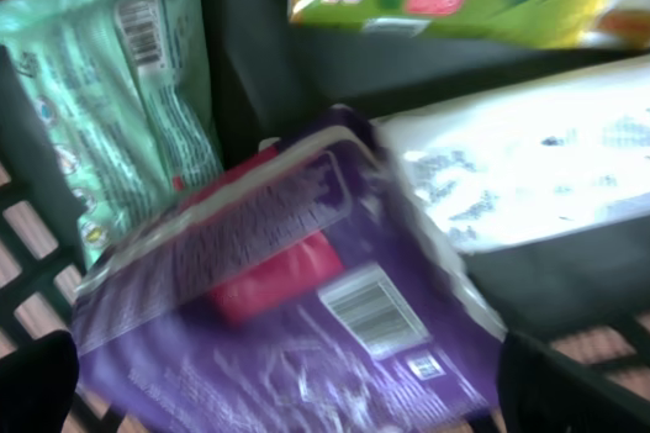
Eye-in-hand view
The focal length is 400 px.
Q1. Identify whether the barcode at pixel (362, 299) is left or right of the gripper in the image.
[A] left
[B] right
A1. B

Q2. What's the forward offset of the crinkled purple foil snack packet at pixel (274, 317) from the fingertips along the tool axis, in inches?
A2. 0.6in

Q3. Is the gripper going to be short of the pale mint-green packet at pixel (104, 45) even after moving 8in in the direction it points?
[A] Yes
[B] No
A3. B

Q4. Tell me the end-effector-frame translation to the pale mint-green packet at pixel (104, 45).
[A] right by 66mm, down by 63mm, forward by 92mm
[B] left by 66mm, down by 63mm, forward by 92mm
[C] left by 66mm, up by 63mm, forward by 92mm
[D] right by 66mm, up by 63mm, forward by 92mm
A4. C

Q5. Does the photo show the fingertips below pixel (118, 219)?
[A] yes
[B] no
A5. A

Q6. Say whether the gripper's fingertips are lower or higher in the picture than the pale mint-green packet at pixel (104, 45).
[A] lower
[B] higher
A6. A

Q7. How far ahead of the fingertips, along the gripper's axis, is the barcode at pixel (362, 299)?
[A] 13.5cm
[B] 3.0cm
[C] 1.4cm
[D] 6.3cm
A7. C

